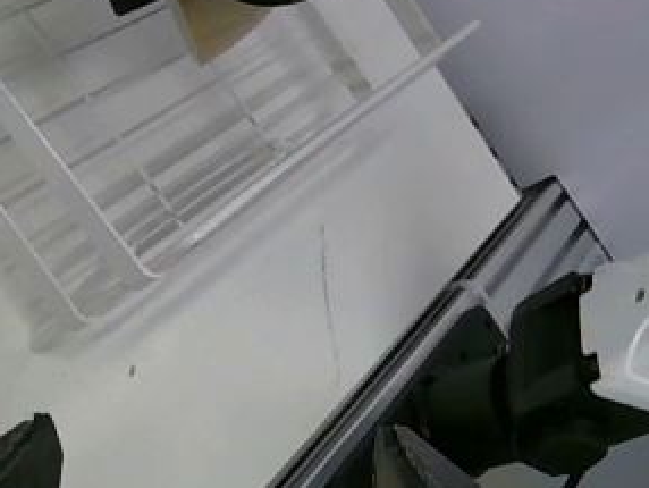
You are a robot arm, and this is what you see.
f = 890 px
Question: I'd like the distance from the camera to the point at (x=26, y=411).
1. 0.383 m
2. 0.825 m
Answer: 1. 0.383 m

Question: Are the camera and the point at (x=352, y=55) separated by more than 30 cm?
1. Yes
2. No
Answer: 1. Yes

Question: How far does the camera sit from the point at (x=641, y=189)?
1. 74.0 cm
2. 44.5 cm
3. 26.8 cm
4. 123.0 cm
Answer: 1. 74.0 cm

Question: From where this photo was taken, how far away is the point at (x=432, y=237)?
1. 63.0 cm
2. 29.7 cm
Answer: 1. 63.0 cm

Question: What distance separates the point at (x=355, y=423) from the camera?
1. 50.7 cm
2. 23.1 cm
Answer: 1. 50.7 cm

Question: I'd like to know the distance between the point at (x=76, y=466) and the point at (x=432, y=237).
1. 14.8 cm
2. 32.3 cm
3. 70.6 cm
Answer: 2. 32.3 cm

